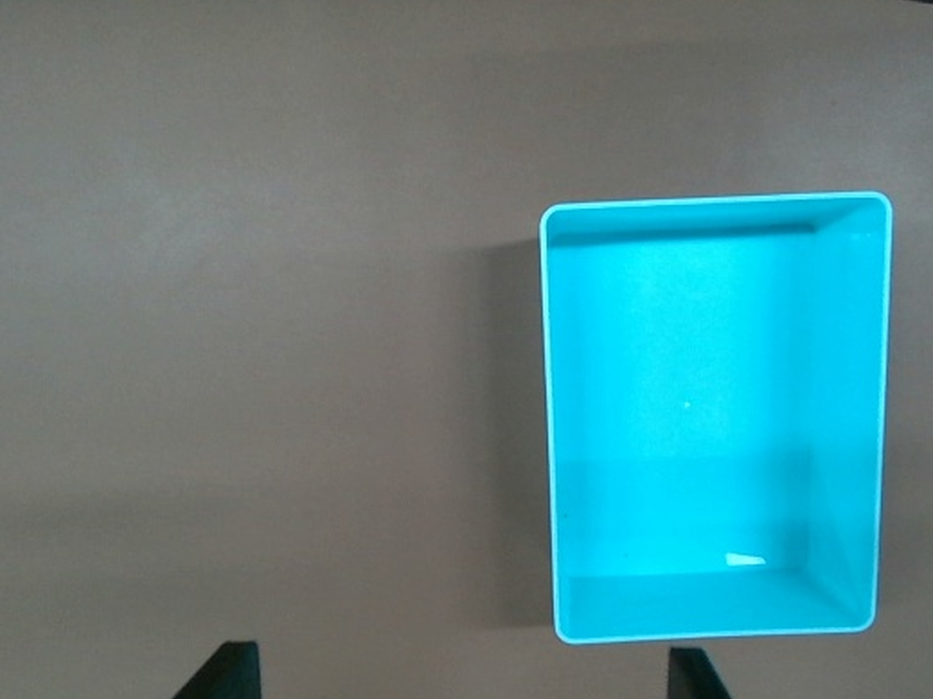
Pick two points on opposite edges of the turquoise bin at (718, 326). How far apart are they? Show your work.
Actual size ≈ 25.2 cm
Opposite edges: (549, 423), (883, 411)
Size in pixels = √((883 - 549)² + (423 - 411)²) = 334 px
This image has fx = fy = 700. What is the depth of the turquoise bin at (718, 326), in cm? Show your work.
Depth = focal length · actual size / size in pixels = 700 · 25.2 / 334 = 52.8 cm
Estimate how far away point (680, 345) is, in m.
0.578
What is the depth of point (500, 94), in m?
0.553
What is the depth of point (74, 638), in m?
0.621
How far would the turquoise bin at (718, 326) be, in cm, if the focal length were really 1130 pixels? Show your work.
Depth = focal length · actual size / size in pixels = 1130 · 25.2 / 334 = 85.3 cm
